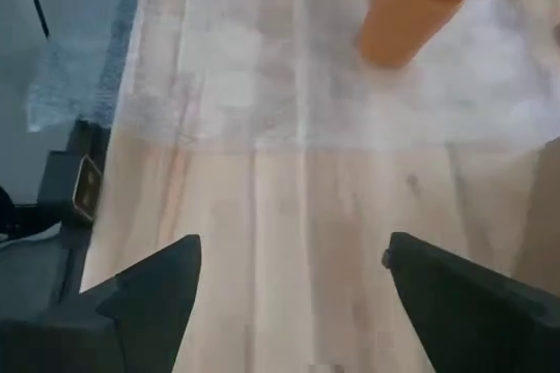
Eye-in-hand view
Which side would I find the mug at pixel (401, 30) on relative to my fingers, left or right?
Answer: Pretty sure it's right.
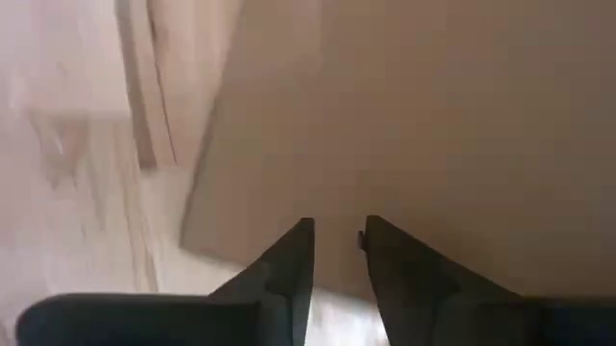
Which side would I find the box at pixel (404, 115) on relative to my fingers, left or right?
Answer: Pretty sure it's right.
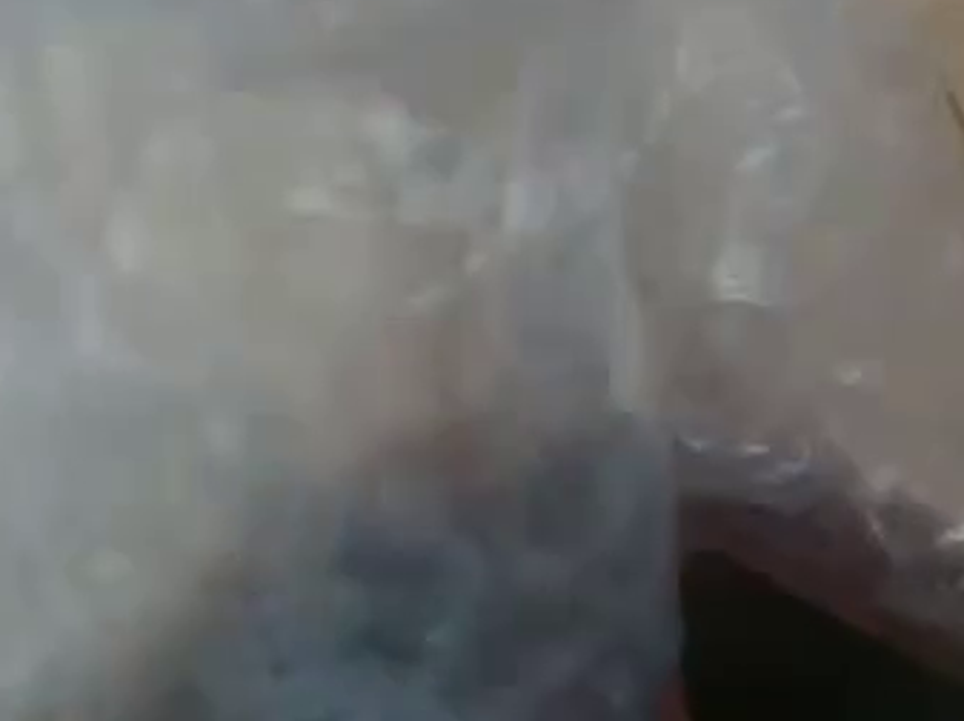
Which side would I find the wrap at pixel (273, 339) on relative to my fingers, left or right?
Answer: Pretty sure it's left.
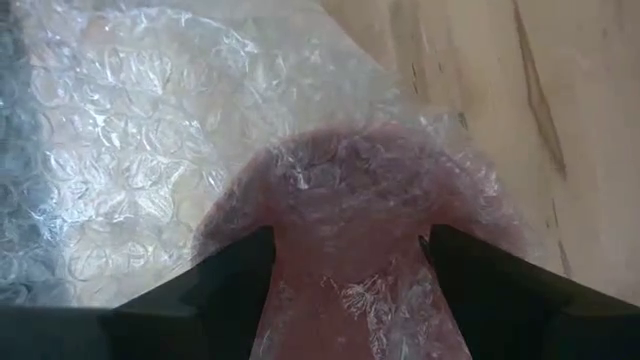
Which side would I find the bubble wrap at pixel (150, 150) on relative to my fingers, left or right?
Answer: Pretty sure it's left.
